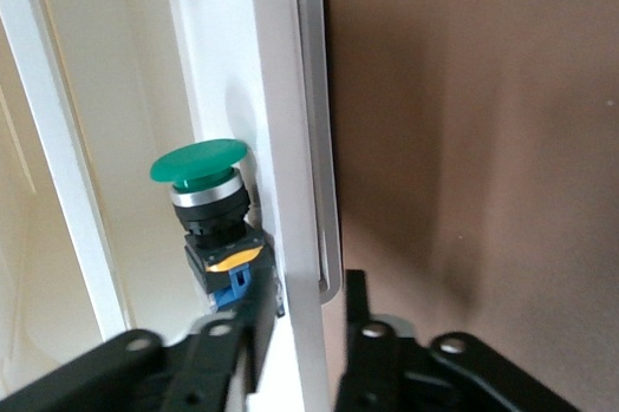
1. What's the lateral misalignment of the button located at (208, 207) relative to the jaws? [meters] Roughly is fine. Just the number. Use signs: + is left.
0.04
